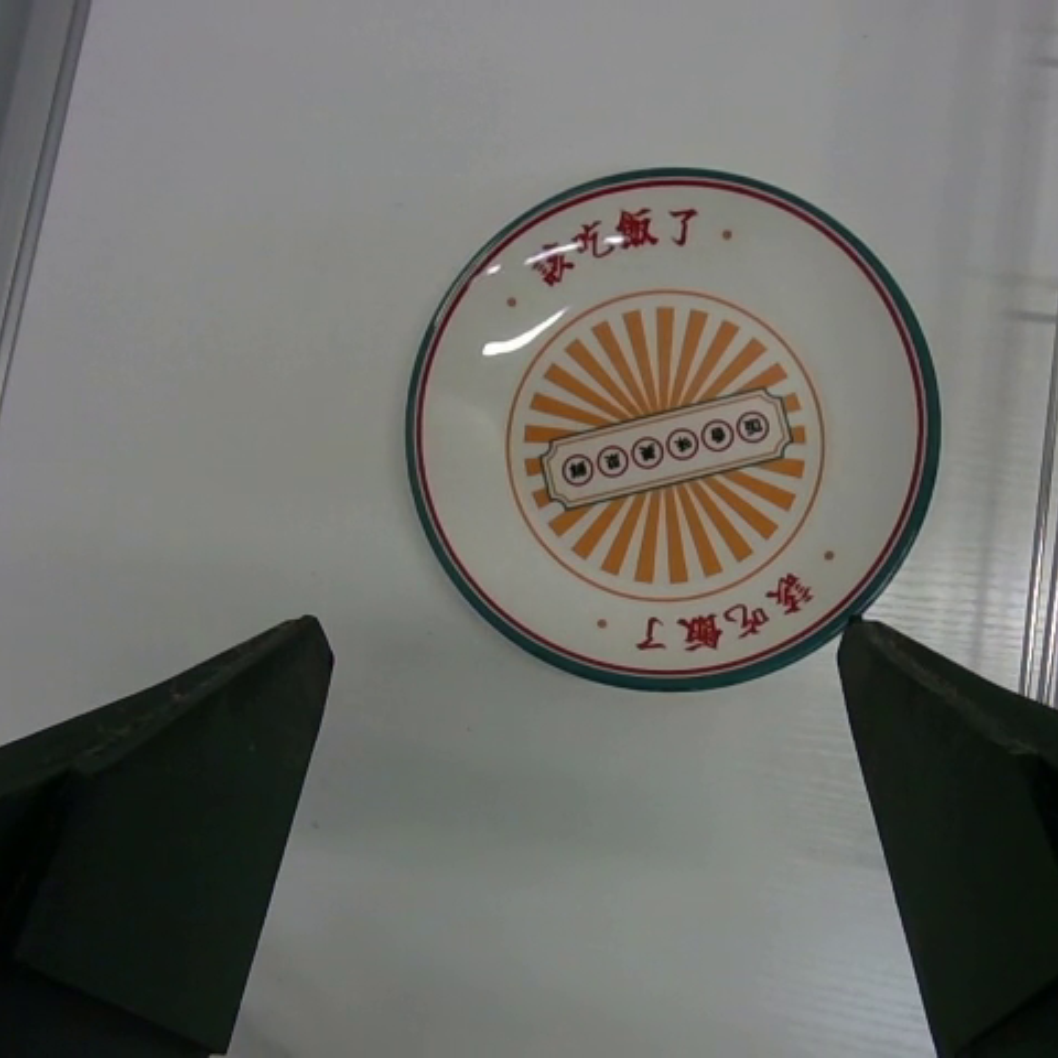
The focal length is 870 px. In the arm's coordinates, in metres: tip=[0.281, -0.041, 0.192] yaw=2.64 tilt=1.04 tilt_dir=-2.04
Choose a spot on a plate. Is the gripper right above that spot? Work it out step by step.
Plate: at (671, 430)
Spot straight below the gripper: (625, 656)
Error right in the image ≈ 0.018 m
Error up in the image ≈ 0.088 m
Image right, in the arm's axes = (cos(yaw), sin(yaw)) = (cos(2.64), sin(2.64)) = (-0.877, 0.481)
Image up, in the arm's axes = (-sin(yaw), cos(yaw)) = (-0.481, -0.877)
Move = error right × image right + error up × image up = 0.018 × (-0.877, 0.481) + 0.088 × (-0.481, -0.877) = (-0.058, -0.069) m
Goal = tip + move = (0.281, -0.041) + (-0.058, -0.069) = (0.223, -0.110) m
Length of the move = √((-0.058)² + (-0.069)²) = 0.090 m
Lined up (within 0.02 m)? 0.090 ≥ 0.02, so no
